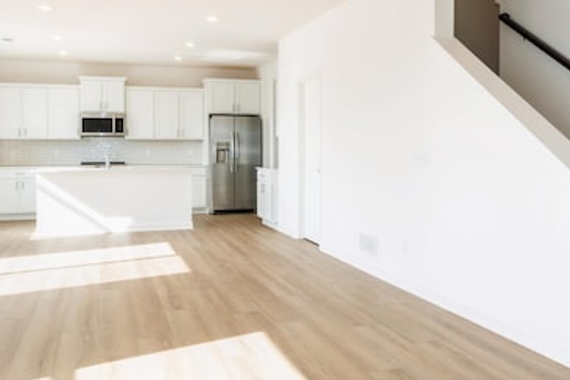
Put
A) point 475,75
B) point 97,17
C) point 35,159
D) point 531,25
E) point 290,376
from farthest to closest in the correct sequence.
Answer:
point 35,159 > point 97,17 > point 531,25 > point 475,75 > point 290,376

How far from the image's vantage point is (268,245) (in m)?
6.34

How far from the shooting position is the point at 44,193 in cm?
676

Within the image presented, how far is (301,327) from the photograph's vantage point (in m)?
3.52

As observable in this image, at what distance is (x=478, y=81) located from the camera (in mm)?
3570

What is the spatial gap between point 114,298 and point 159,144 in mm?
5626

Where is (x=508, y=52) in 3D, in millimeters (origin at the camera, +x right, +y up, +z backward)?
(2069, 1294, -4753)

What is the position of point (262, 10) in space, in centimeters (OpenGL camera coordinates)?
(-26, 203, -552)

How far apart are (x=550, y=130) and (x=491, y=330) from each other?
1.36 meters

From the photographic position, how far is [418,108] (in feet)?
13.7

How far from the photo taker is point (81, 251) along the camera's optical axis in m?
5.83

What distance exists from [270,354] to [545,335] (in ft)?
5.29

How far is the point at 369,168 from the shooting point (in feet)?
16.1

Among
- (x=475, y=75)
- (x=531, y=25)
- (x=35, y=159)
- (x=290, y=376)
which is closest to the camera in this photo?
(x=290, y=376)

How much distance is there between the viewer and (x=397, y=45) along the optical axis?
4.40 m

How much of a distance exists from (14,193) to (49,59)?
2.46 meters

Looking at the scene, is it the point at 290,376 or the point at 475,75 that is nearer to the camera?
the point at 290,376

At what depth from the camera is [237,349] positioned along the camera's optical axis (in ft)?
10.3

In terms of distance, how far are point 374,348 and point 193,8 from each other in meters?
3.99

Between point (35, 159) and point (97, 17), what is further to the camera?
point (35, 159)

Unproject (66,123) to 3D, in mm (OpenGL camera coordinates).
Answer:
(-3833, 1156, -8491)

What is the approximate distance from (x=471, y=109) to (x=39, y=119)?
7297 millimetres
